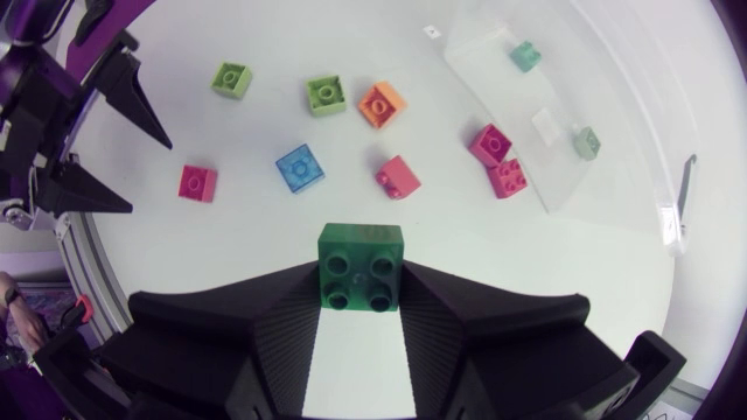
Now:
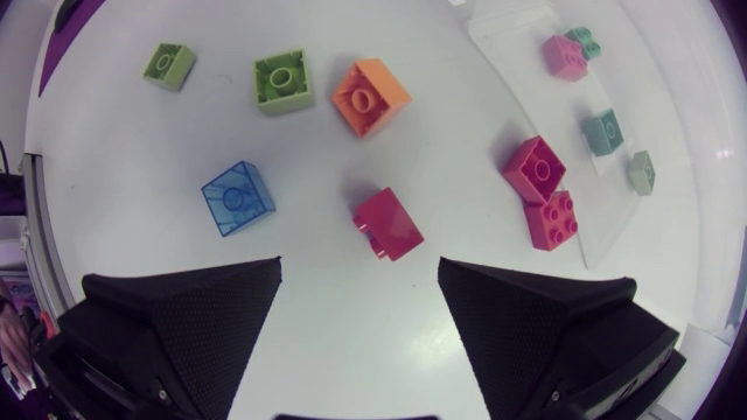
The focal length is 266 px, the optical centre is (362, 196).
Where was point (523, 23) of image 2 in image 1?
[484, 43]
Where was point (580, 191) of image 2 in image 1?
[534, 158]
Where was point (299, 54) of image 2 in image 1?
[336, 77]
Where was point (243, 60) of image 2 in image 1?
[290, 77]
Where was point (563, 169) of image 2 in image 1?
[510, 143]
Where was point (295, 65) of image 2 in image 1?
[335, 85]
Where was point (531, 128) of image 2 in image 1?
[490, 117]
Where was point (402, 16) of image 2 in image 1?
[398, 47]
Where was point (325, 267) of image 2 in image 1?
[358, 212]
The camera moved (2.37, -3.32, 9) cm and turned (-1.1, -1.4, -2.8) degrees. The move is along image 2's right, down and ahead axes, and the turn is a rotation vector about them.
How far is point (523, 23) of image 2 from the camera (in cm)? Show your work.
Match in image 1: (484, 43)
Lens distortion: too large to triangulate
Depth by eye ≈ 16.5 cm
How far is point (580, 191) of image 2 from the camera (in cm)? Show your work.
Match in image 1: (534, 158)
Lens distortion: too large to triangulate
Depth by eye ≈ 16.1 cm
